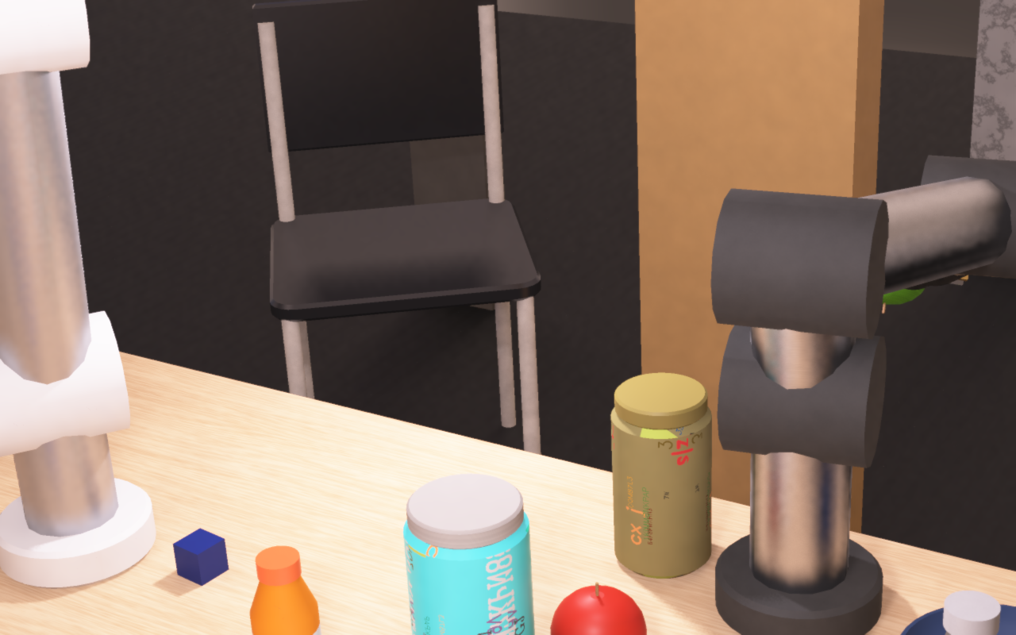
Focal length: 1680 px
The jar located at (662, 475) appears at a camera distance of 1.3 m.
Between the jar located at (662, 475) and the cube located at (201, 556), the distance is 0.4 m.
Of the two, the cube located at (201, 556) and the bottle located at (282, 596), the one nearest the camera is the bottle.
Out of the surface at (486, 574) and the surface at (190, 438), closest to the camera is the surface at (486, 574).
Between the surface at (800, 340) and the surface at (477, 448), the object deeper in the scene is the surface at (477, 448).
